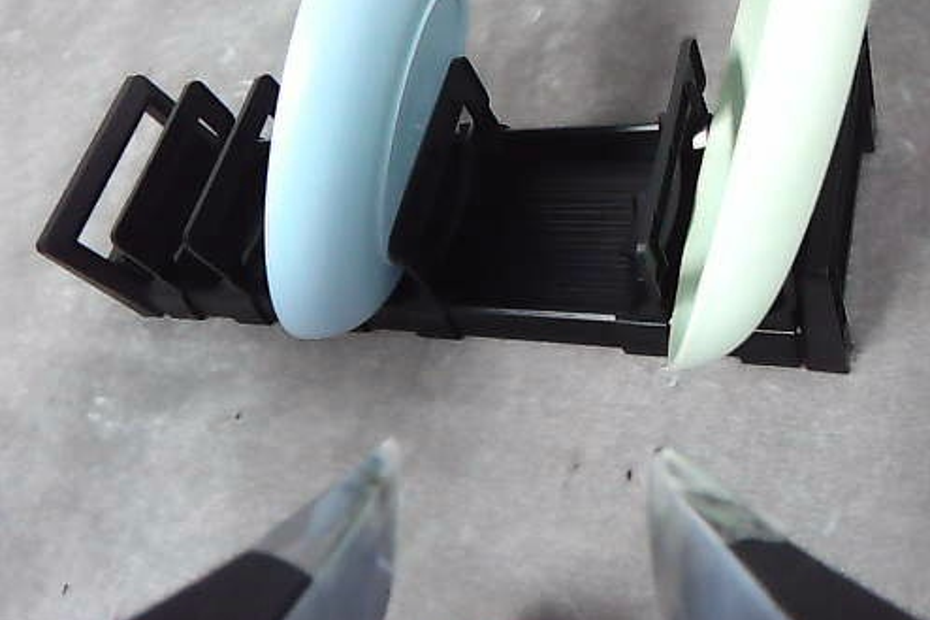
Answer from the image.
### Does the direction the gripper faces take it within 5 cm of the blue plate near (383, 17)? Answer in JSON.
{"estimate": false}

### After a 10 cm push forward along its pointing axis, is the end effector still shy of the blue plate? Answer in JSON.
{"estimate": true}

